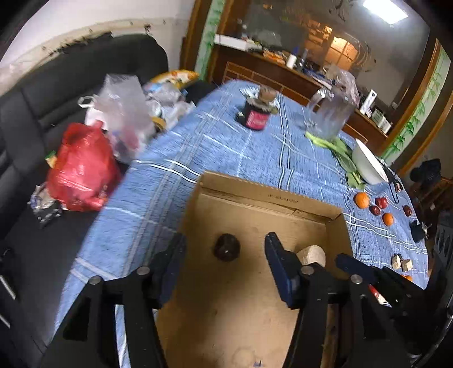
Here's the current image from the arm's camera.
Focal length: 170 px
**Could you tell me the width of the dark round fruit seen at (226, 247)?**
2.6 cm

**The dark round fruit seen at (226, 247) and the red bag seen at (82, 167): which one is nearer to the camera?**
The dark round fruit

